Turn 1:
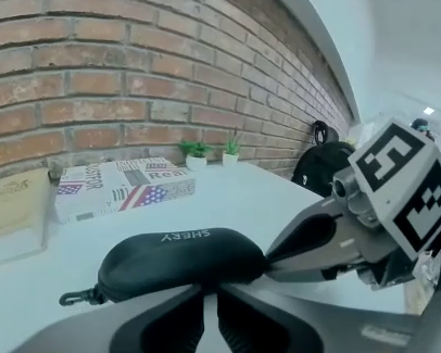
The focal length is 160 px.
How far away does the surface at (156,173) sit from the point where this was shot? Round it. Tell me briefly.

33 cm.

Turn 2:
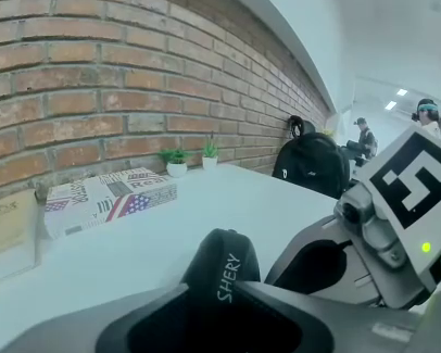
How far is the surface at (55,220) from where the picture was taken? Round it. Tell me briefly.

About 18 cm.

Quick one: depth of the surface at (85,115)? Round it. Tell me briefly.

30 cm, roughly.

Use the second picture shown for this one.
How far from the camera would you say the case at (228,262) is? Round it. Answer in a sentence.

Its depth is about 12 cm.

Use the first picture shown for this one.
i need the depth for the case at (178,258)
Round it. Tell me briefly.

12 cm.

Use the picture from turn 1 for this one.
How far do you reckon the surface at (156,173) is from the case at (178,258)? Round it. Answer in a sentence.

That's roughly 25 cm.

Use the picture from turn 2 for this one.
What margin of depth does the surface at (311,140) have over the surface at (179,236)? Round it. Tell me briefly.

41 cm behind.

